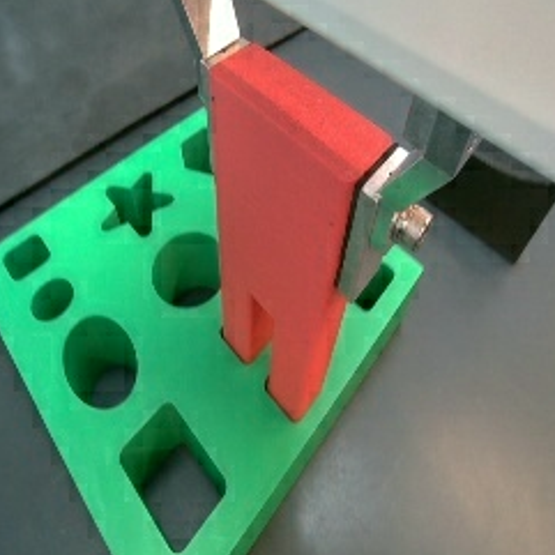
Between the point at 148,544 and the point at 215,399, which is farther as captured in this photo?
the point at 215,399

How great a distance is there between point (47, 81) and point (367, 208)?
0.379m

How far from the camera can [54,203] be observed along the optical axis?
345 millimetres

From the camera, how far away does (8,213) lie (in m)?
0.336

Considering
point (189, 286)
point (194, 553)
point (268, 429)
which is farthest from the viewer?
point (189, 286)

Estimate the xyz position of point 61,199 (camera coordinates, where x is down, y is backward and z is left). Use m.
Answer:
(-0.058, -0.348, 0.215)

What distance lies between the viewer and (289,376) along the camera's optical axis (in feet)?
0.611

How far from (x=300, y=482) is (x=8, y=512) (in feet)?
0.604

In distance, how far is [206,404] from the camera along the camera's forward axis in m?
0.207

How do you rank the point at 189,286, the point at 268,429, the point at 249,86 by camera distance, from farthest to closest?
1. the point at 189,286
2. the point at 268,429
3. the point at 249,86

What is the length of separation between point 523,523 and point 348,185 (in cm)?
23.5

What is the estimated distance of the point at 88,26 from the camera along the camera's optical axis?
0.373 meters

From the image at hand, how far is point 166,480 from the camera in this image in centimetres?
23.3

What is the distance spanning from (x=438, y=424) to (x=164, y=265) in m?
0.221

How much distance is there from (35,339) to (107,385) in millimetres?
59

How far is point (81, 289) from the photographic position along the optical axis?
0.788ft

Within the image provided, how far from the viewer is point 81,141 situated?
0.372m

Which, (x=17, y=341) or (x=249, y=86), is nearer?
(x=249, y=86)

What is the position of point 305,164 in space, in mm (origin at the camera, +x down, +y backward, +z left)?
(-27, -115, -9)

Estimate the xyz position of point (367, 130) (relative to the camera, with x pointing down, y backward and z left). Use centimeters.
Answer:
(-3.5, -11.7, -2.9)

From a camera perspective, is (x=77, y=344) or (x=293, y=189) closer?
(x=293, y=189)

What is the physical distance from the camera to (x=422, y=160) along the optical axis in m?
0.094

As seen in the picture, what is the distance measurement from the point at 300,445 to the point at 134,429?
93 millimetres
